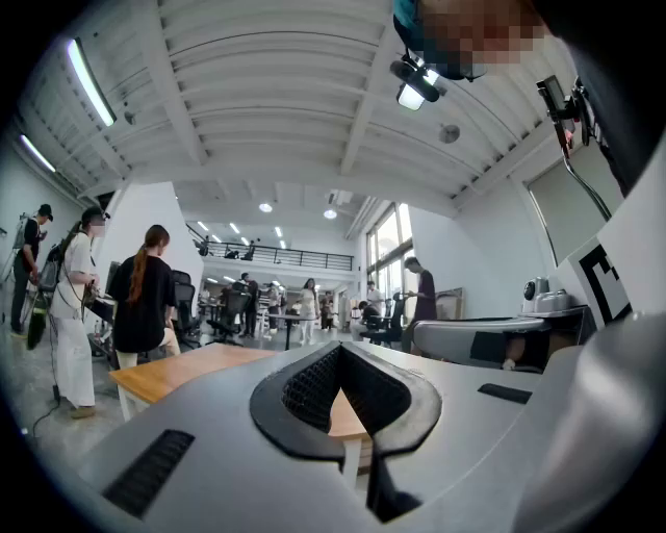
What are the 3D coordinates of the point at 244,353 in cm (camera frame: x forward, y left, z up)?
(100.2, 70.2, -67.3)

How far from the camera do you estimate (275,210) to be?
6914 mm

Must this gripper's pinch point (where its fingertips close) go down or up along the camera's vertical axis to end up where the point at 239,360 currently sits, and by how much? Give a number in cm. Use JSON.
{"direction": "down", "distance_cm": 57.4}

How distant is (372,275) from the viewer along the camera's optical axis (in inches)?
240.65

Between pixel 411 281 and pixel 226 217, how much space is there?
26.827 feet

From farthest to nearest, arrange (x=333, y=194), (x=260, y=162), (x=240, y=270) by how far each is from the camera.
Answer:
(x=240, y=270)
(x=333, y=194)
(x=260, y=162)

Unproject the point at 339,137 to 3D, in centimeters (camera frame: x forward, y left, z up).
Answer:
(144.1, -3.7, 139.4)

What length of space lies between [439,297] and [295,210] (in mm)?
6737

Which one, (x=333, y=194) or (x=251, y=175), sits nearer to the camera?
(x=251, y=175)

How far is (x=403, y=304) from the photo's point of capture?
7.840ft

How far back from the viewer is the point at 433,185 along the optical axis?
200.3 centimetres

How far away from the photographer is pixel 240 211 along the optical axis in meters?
6.61

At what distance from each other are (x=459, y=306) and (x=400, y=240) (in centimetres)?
286.0

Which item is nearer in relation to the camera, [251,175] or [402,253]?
[251,175]

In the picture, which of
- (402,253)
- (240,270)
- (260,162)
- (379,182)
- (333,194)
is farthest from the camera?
(240,270)

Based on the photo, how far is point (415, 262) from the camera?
6.942 feet

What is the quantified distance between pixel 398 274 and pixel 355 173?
3450mm

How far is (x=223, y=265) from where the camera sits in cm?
618.4

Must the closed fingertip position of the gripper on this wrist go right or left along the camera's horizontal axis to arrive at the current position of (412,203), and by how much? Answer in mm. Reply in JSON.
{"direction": "right", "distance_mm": 1115}

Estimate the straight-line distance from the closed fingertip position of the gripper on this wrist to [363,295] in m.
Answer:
6.11

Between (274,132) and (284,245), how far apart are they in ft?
19.78

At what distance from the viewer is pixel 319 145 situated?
1.54 metres

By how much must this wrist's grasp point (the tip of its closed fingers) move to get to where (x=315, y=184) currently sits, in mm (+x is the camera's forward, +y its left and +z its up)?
(1764, 271, 1086)

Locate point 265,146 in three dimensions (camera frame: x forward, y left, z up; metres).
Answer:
(1.535, 0.850, 1.439)

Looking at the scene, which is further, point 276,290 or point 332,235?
point 332,235

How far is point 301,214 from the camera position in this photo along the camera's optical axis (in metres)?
7.09

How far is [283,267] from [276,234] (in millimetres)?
1863
